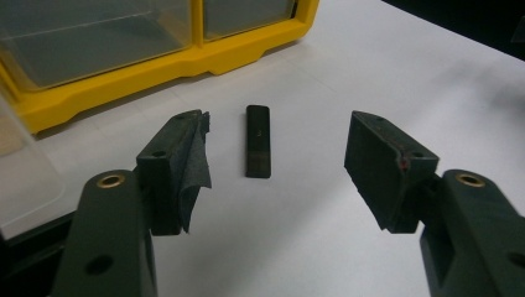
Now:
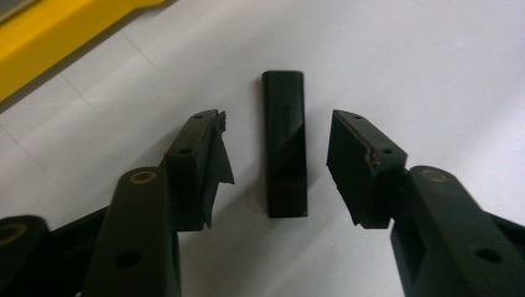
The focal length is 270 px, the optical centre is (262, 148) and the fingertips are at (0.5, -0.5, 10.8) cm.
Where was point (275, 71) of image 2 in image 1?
[253, 106]
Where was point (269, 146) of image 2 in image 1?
[248, 153]
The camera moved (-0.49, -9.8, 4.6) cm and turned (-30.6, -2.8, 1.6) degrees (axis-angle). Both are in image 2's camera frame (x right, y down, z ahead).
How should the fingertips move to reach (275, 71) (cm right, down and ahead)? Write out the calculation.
Same point in image 1: (253, 106)
Lens distortion: small
Without the rotation = (253, 106) rotated by (30.6, 2.8, -1.6) degrees = (262, -74)
Disparity in y = -74 - 71 = -145 px
Pixels from centre = -74 - 148 = -222 px
Depth = (focal length * move down - pixels from centre * move ahead) / disparity = (270 * (-9.8) - (-222) * 4.6) / (-145) = (-2646 - (-1021.2)) / (-145) = -1624.8 / (-145) = 11.2 cm
Right of the camera = (x - centre x) * depth / focal length = (275 - 262) * 11.2 / 270 = 0.5 cm
Down from the camera = (y - centre y) * depth / focal length = (71 - 148) * 11.2 / 270 = -3.2 cm
Offset = (right, down, depth) - fingertips = (0.5, -3.2, 11.2) - (0.5, -0.5, 10.8) = (0.0, -2.7, 0.4) cm
Is that point where the fingertips would close? no
